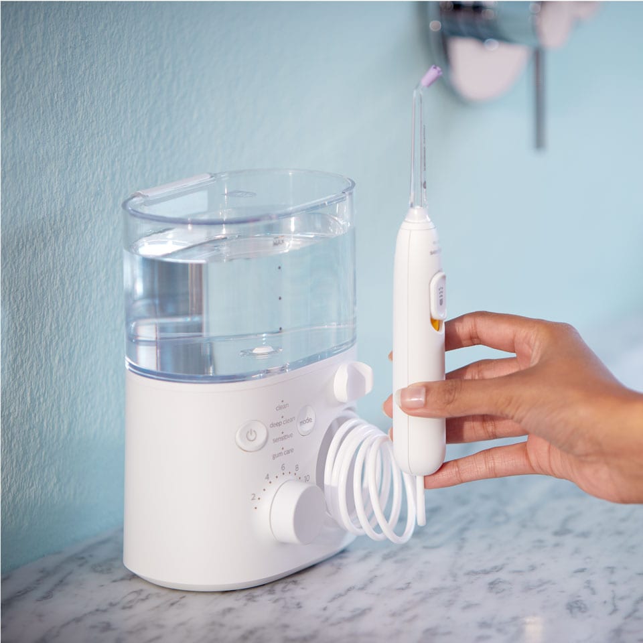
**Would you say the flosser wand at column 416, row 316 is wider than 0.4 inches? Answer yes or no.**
yes

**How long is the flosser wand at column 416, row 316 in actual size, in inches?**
8.9

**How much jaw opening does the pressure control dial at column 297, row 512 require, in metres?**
0.032

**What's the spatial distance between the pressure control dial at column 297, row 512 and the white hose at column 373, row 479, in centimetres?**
5.1

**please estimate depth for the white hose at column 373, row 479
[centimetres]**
71.7

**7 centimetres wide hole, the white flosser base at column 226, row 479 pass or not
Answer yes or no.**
no

